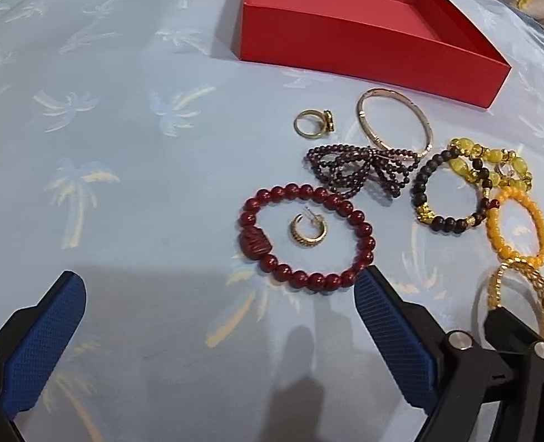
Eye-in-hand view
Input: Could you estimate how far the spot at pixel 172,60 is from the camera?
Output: Depth: 22.2 cm.
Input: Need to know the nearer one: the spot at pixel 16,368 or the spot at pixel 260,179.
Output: The closer one is the spot at pixel 16,368.
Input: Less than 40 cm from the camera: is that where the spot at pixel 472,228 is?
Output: Yes
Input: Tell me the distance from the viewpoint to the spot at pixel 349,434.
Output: Approximately 11.7 cm.
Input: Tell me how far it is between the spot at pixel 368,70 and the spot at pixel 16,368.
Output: About 27.0 cm.
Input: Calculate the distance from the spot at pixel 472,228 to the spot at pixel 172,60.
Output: About 23.3 cm, straight-line.
